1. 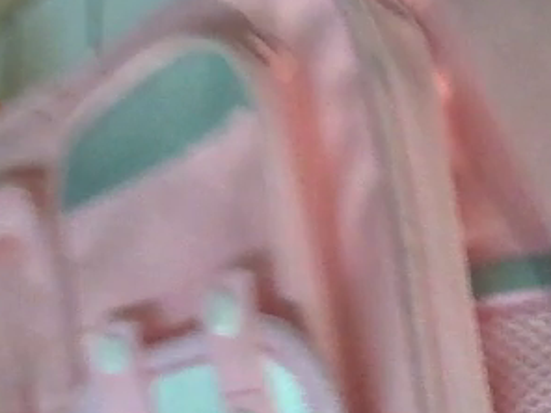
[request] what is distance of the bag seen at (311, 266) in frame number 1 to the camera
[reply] 7.6 inches
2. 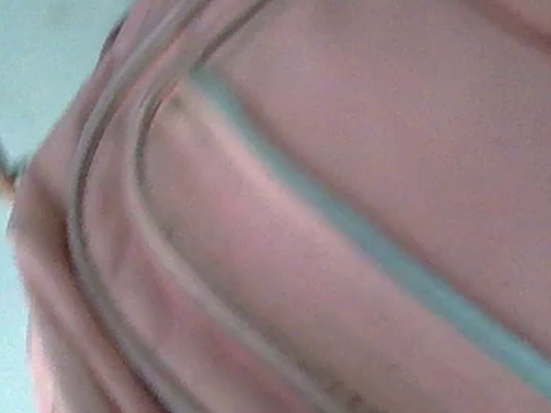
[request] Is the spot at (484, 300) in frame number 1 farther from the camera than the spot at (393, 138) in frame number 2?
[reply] no
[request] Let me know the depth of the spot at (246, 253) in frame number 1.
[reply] 8.1 inches
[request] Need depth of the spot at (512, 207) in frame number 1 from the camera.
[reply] 7.1 inches
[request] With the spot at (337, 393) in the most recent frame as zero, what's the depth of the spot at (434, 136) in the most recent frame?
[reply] 1.7 inches
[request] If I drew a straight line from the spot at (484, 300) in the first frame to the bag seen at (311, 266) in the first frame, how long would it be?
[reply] 1.8 inches
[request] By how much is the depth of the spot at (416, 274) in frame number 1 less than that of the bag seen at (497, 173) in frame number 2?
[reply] 3.0 inches
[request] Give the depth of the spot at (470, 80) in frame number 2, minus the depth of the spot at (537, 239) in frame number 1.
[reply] 3.7 inches
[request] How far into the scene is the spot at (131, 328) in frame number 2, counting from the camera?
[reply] 8.7 inches
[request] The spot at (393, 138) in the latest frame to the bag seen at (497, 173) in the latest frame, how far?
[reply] 1.5 inches
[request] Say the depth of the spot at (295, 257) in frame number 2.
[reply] 9.0 inches
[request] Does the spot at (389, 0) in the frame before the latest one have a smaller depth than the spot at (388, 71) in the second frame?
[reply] yes
